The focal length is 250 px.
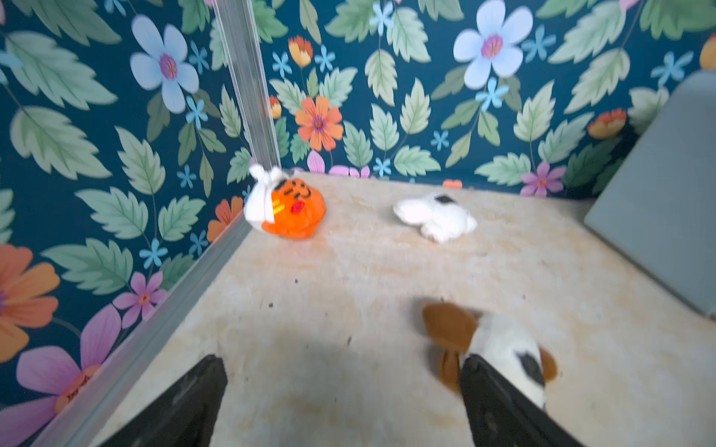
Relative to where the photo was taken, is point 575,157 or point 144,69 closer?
point 144,69

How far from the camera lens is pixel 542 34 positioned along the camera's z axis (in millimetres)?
310

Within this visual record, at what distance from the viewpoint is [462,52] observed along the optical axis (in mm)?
339

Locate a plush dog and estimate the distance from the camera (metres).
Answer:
(500, 340), 0.182 metres

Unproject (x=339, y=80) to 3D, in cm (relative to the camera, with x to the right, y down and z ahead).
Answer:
(-1.5, -21.2, 39.3)

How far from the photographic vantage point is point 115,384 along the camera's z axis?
213mm

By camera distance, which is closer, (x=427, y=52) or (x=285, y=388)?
(x=285, y=388)

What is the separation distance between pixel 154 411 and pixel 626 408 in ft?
0.964

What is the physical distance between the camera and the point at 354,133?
43.5 centimetres

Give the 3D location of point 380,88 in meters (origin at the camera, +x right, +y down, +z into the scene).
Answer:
(0.050, -0.196, 0.386)

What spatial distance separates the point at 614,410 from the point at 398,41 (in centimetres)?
42.0

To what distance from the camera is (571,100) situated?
33.9 centimetres

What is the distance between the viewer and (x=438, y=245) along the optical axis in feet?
1.031

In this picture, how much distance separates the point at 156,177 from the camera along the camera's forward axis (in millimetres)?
300

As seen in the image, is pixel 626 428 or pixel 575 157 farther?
pixel 575 157

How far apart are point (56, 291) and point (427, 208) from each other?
1.228 feet

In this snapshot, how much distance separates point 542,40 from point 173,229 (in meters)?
0.522

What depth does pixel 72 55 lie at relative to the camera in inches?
8.55
